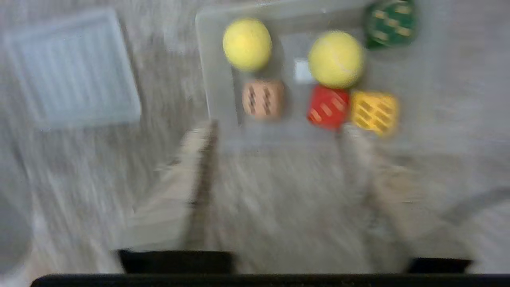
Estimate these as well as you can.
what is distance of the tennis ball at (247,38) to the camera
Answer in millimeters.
312 millimeters

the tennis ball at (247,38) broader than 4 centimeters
Yes

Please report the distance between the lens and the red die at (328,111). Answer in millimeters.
327 millimeters

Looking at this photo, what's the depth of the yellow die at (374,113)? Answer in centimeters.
30.7 centimeters

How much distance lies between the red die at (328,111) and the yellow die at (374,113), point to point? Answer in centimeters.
5.4 centimeters

